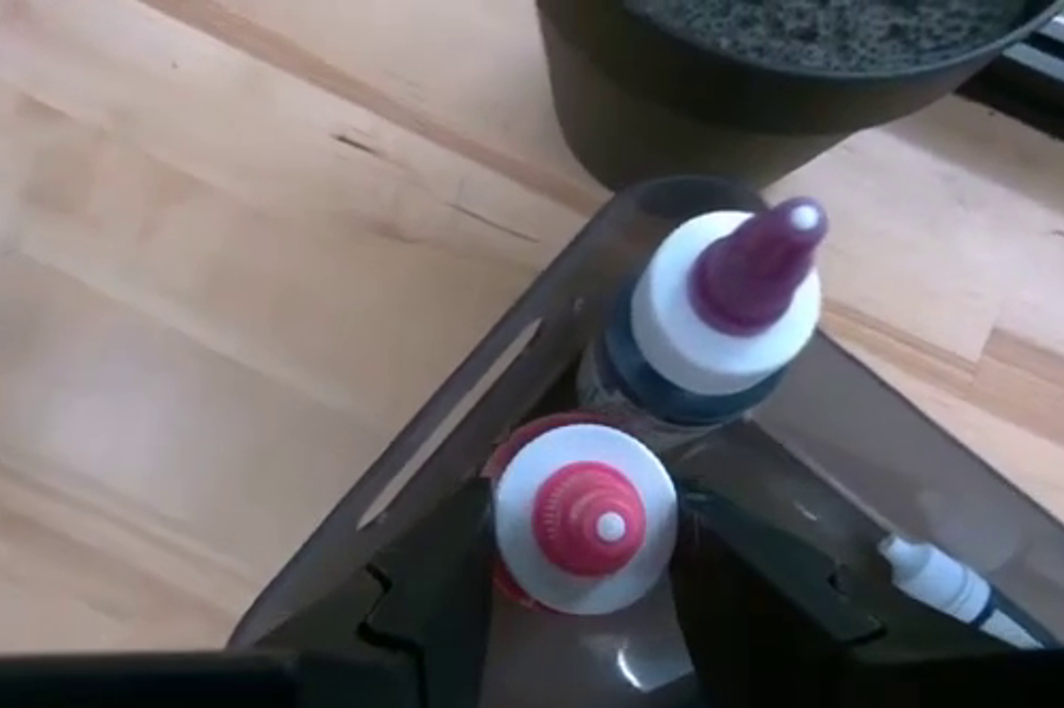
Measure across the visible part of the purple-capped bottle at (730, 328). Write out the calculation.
True size ≈ 2.5 cm
Edges: (647, 267), (783, 366)
Size in pixels = √((783 - 647)² + (366 - 267)²) = 168 px
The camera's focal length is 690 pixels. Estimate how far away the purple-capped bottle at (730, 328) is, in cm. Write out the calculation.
Distance from the camera = focal length · true size / size in pixels = 690 · 2.5 / 168 = 10.3 cm
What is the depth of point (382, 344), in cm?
20.5
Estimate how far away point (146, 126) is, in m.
0.21
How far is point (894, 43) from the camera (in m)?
0.13
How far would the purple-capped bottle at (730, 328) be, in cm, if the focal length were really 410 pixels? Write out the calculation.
Distance from the camera = focal length · true size / size in pixels = 410 · 2.5 / 168 = 6.1 cm
